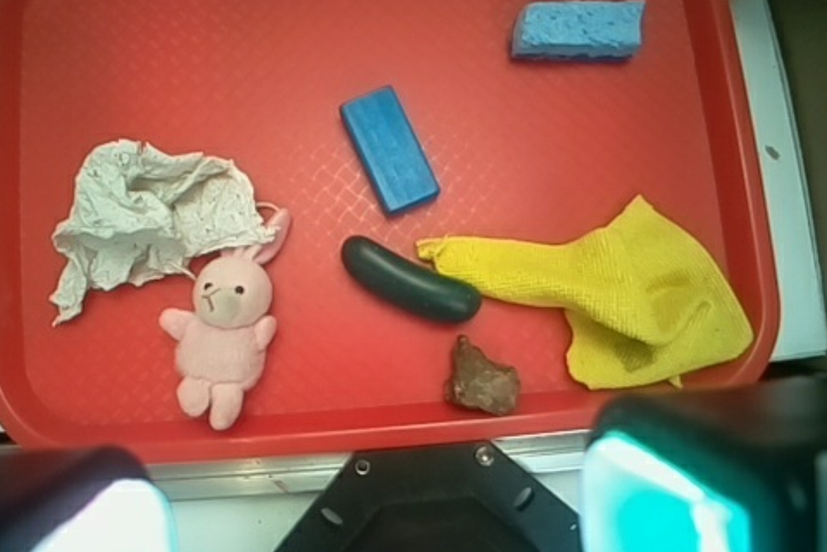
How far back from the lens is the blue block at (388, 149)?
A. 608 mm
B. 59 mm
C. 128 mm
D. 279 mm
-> D
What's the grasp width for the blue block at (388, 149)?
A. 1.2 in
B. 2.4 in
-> A
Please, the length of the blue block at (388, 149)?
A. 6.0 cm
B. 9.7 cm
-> A
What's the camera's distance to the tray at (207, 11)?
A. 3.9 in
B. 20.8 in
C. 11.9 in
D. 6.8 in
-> C
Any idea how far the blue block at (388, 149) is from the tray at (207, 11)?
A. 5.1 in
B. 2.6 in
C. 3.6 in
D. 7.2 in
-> A
